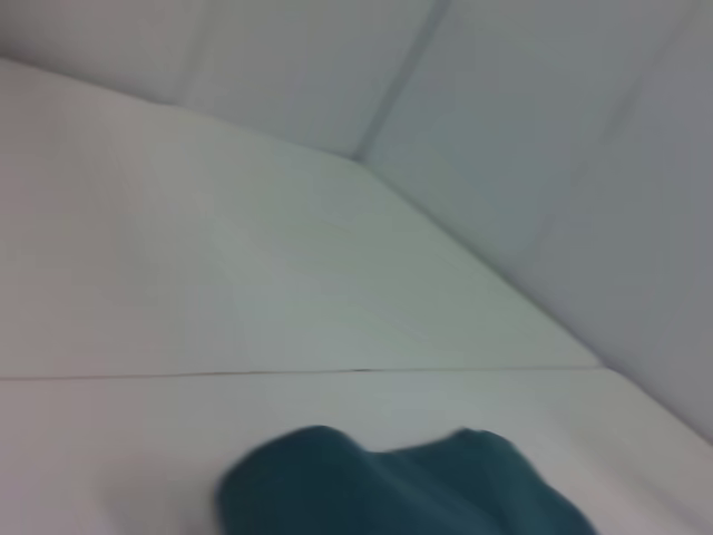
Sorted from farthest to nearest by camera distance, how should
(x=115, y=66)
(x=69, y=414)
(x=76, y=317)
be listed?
(x=115, y=66)
(x=76, y=317)
(x=69, y=414)

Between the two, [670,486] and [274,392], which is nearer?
[274,392]

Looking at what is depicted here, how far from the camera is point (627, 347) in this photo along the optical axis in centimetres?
88.3

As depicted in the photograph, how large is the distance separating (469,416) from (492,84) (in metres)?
0.66

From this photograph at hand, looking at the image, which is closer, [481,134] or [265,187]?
[265,187]

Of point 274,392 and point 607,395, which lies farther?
point 607,395

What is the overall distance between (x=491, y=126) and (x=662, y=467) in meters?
0.58

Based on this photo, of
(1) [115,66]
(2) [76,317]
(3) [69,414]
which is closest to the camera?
(3) [69,414]

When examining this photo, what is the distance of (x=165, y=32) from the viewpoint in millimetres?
919

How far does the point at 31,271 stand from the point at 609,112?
762mm

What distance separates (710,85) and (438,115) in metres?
0.42

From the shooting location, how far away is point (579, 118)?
0.95 metres

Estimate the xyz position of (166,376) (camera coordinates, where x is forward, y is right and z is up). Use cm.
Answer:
(42.5, -11.4, -6.5)

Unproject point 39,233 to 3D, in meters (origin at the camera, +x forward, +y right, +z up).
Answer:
(0.499, -0.225, 0.028)

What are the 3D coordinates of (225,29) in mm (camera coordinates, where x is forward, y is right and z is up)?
(963, -174, 342)

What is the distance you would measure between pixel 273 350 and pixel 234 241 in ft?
0.59

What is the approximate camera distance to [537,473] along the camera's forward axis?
523 mm

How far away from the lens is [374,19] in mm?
1091

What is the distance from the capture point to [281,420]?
1.441 ft

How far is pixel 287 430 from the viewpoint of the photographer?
0.43 meters

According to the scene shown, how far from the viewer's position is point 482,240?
1.06 meters

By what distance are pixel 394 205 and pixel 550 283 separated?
0.899 ft

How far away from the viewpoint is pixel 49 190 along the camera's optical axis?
1.862 feet
